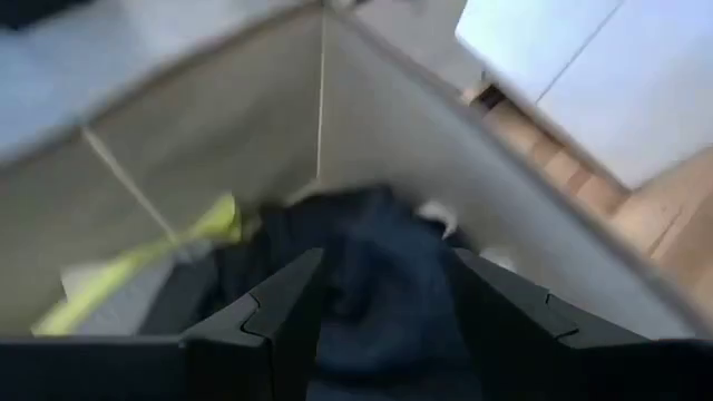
Which direction, left or right, aligns the end effector with the yellow garment at <218, 223>?
1) right 2) left
2
How far should the end effector advance along its axis to be level with the yellow garment at <218, 223>?
1) 3.4 centimetres 2) 14.8 centimetres 3) 7.1 centimetres 4) 1.6 centimetres
2
